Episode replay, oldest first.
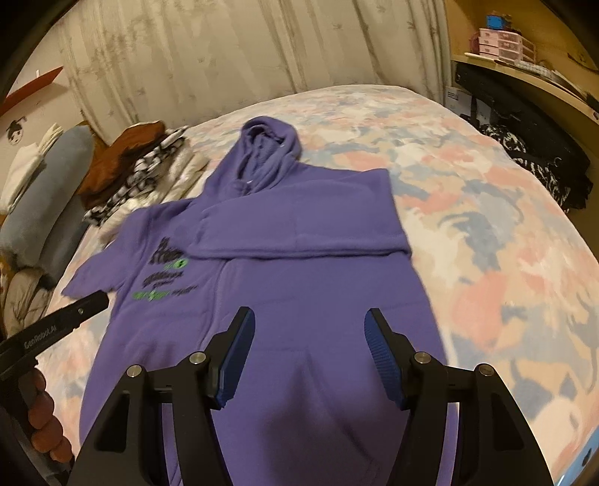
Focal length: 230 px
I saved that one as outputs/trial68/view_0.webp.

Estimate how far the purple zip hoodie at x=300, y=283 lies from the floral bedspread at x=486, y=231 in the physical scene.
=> 12 inches
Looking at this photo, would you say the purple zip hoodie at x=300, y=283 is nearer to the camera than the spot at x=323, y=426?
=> Nope
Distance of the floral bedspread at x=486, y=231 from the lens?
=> 11 inches
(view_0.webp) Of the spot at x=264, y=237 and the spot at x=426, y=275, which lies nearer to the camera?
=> The spot at x=426, y=275
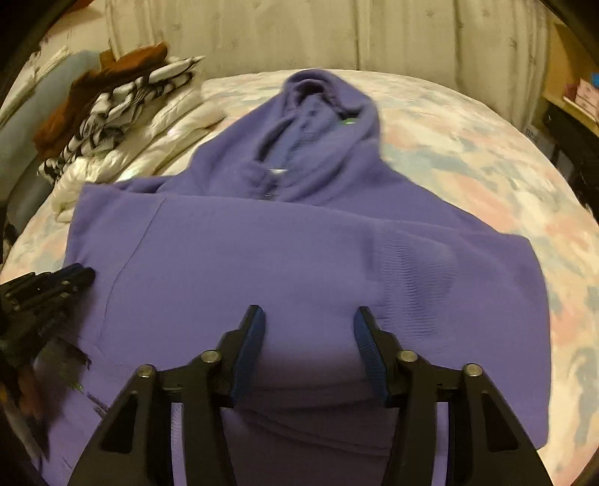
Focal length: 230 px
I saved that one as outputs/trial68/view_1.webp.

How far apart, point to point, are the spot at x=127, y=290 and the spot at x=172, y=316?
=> 2 inches
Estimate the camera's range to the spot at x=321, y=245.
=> 6 inches
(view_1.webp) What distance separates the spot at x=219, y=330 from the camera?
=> 5 inches
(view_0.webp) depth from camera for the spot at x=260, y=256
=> 13 inches
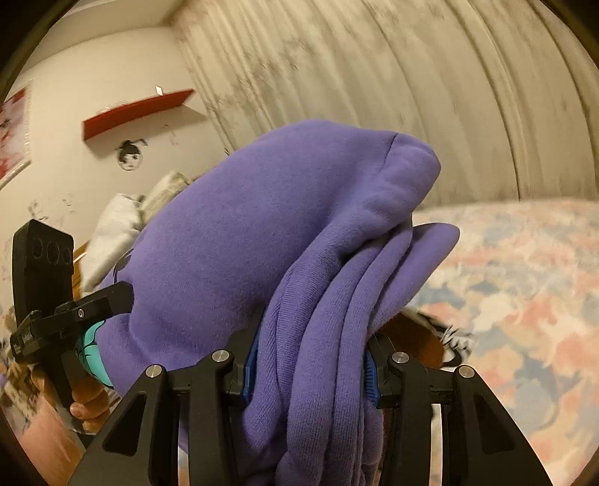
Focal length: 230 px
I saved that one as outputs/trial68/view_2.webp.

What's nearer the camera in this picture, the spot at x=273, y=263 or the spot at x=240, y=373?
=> The spot at x=240, y=373
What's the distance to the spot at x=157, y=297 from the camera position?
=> 5 inches
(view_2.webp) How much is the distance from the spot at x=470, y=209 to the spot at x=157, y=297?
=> 33 inches
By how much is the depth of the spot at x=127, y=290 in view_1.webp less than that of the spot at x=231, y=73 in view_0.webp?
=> 35 inches
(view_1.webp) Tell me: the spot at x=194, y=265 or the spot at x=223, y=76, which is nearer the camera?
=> The spot at x=194, y=265
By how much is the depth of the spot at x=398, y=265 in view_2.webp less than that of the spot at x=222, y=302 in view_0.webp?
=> 7 inches
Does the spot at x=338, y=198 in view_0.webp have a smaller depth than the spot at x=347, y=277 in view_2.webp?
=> Nope
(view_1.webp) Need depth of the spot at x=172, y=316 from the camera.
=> 5 inches
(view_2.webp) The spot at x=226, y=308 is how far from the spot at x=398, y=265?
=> 4 inches
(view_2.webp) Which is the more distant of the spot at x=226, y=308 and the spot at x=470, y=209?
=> The spot at x=470, y=209
